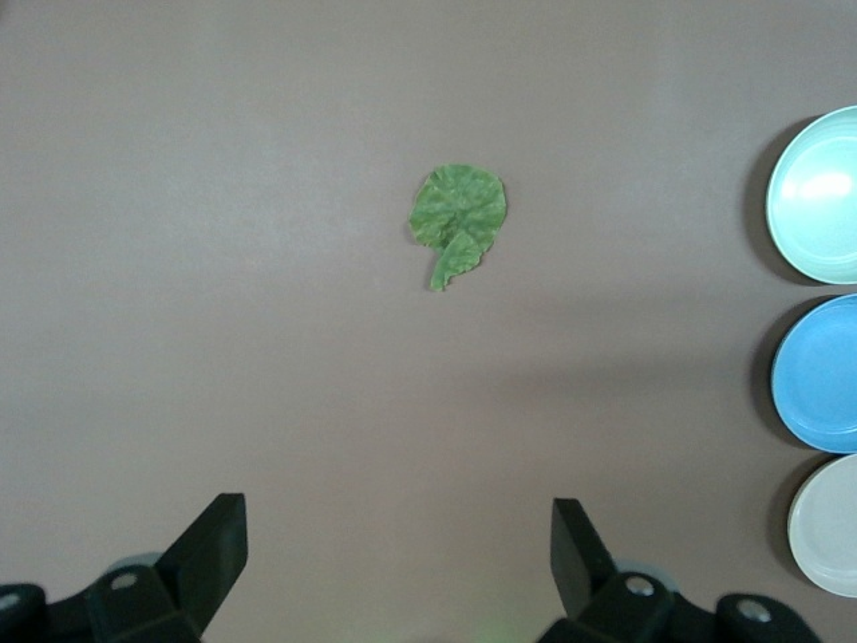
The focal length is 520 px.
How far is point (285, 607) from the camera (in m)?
0.690
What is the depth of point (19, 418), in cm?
64.8
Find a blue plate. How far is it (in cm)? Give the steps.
Pixel: (813, 375)
Endpoints: (814, 308), (814, 446)
Size in the image = 446 - 308 = 138 px
Physical size ≈ 17.1 cm
Distance = focal length * physical size / size in the image = 520 * 17.1 / 138 = 64.4 cm
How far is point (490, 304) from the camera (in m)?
0.626
